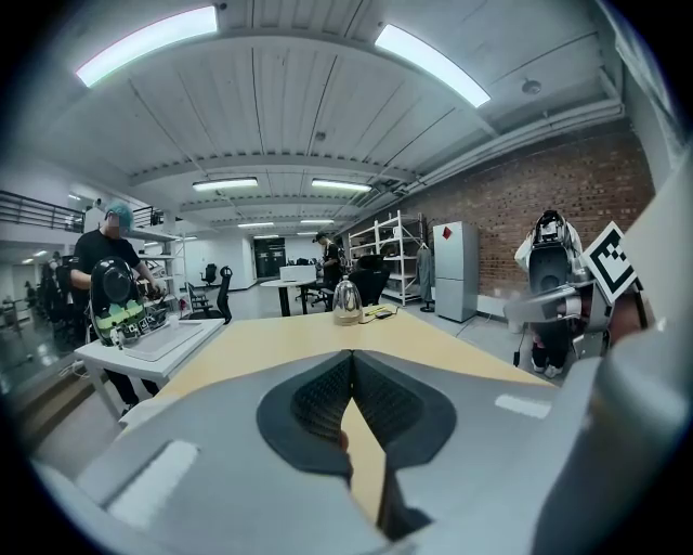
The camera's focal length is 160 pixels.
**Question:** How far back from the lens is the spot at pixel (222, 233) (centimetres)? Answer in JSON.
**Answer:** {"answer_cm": 468.0}

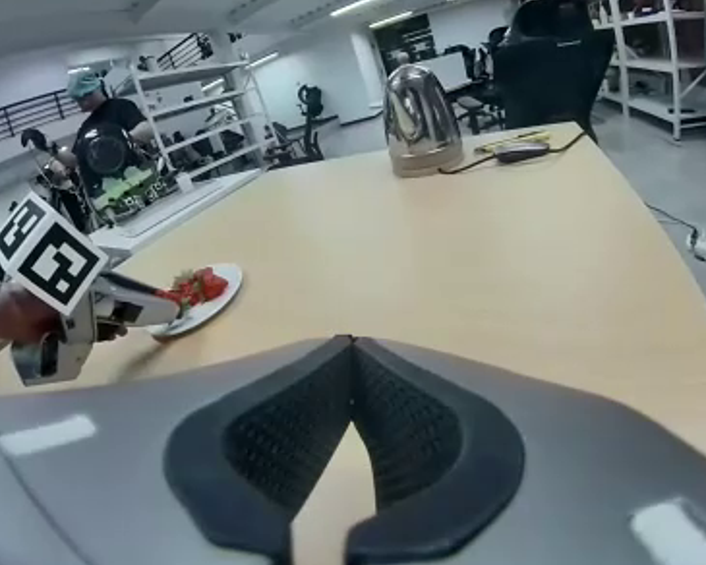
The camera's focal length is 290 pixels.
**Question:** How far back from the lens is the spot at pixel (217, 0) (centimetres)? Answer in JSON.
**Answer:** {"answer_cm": 265.8}

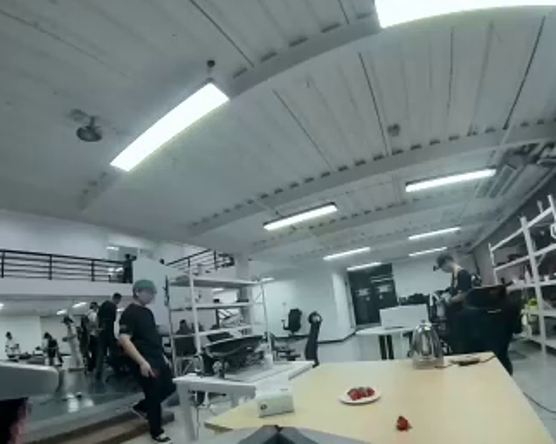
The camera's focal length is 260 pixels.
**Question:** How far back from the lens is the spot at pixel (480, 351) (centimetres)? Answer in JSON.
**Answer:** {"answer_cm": 137.2}

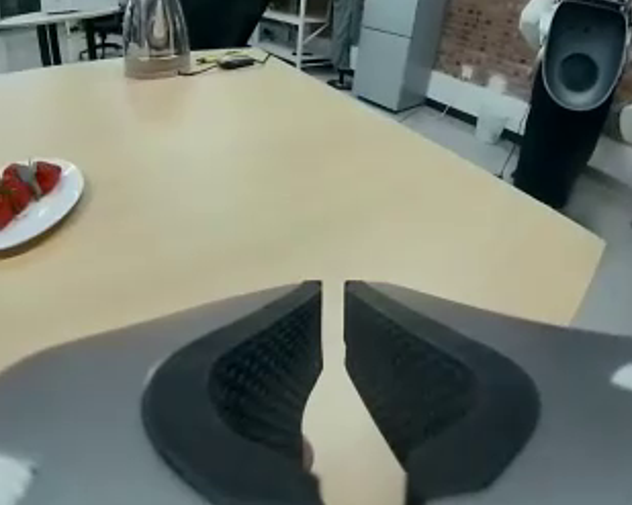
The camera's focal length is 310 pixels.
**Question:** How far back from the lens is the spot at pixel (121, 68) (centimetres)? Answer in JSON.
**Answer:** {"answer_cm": 58.4}

